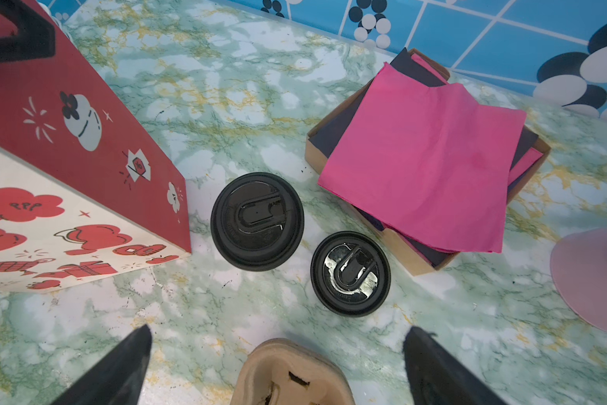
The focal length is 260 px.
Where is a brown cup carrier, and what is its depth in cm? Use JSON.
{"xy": [292, 391], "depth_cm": 25.9}
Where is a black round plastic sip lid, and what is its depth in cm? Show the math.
Position in the image: (258, 211)
Endpoints: (211, 221), (303, 221)
Span in pixels = 303 − 211 = 92 px
Real span ≈ 8.5 cm
Depth = focal length × real span / span in pixels = 260 × 8.5 / 92 = 24.0 cm
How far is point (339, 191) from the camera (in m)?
0.304
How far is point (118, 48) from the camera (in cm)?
49.7
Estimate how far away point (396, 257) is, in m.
0.324
